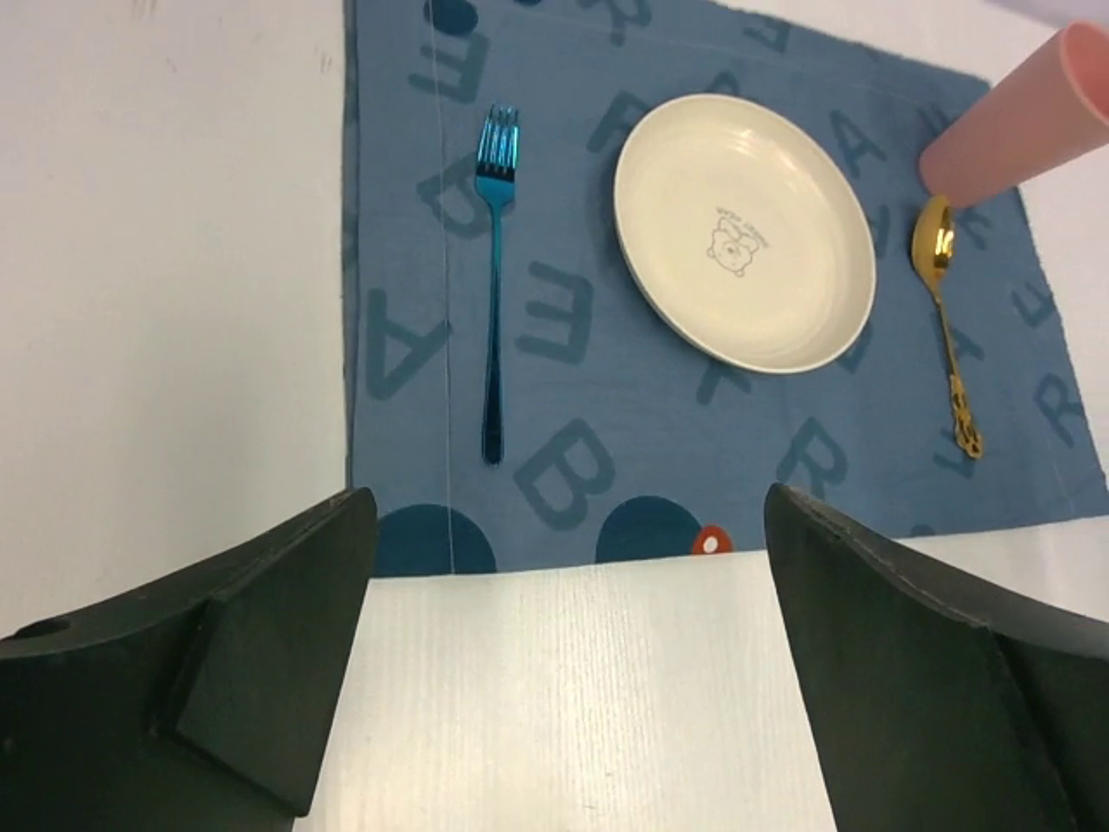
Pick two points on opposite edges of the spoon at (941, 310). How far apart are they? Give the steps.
Physical size ≈ 18.9 cm
Endpoints: (927, 202), (960, 446)
Size in pixels = √((960 − 927)² + (446 − 202)²) = 246 px
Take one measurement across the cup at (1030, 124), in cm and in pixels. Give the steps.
Physical size ≈ 7.4 cm
Endpoints: (996, 85), (1064, 162)
Size in pixels = √((1064 − 996)² + (162 − 85)²) = 103 px
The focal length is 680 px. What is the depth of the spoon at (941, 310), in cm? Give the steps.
Depth = focal length × physical size ÷ size in pixels = 680 × 18.9 ÷ 246 = 52.2 cm
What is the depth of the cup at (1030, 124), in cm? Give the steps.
Depth = focal length × physical size ÷ size in pixels = 680 × 7.4 ÷ 103 = 48.9 cm
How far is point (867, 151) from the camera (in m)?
0.539
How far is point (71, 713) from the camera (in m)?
0.061
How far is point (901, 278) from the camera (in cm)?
51.4
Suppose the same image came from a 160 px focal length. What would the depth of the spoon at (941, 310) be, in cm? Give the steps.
Depth = focal length × physical size ÷ size in pixels = 160 × 18.9 ÷ 246 = 12.3 cm
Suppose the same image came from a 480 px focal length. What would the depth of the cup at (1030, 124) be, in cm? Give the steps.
Depth = focal length × physical size ÷ size in pixels = 480 × 7.4 ÷ 103 = 34.5 cm
